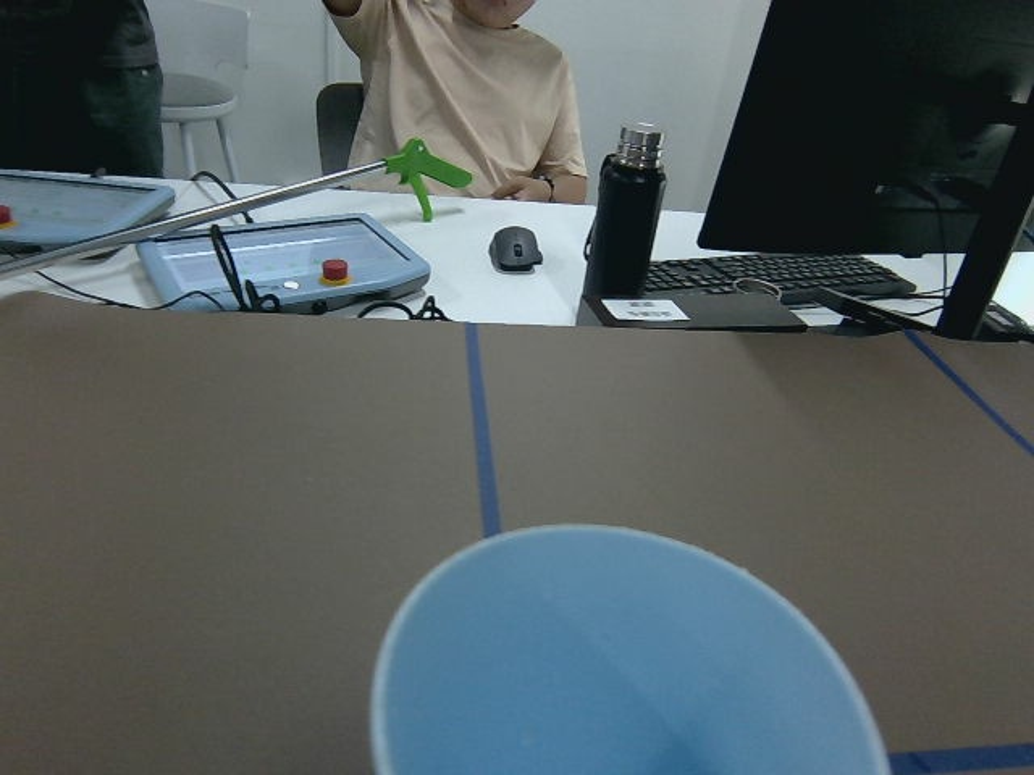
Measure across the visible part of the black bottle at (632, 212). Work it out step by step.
Real span: about 6.5 cm
Edges: (598, 206), (659, 217)
Apparent span = sqrt((659 - 598)^2 + (217 - 206)^2) = 62 px
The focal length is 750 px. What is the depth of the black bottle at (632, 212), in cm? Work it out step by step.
Depth = focal length * real span / apparent span = 750 * 6.5 / 62 = 78.6 cm
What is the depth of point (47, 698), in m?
0.290
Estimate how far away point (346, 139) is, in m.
1.543
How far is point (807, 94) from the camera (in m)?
0.666
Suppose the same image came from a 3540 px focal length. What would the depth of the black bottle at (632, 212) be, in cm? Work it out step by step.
Depth = focal length * real span / apparent span = 3540 * 6.5 / 62 = 371.1 cm
